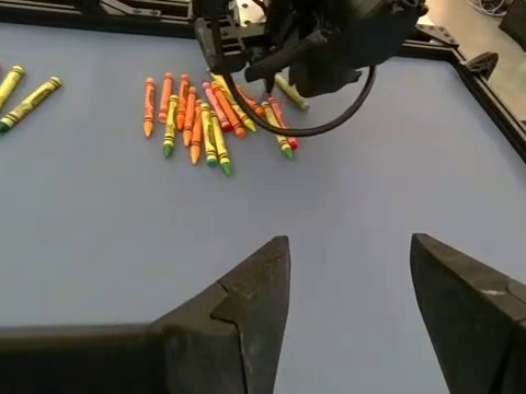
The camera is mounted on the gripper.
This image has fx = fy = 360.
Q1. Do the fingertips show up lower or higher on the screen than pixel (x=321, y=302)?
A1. higher

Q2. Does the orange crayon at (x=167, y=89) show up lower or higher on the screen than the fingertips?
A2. higher

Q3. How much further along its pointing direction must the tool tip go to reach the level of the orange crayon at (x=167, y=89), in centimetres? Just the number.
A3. 30.1

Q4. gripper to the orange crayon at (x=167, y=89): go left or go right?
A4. left

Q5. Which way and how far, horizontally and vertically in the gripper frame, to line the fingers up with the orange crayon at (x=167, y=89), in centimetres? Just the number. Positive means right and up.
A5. (-17.1, 2.7)

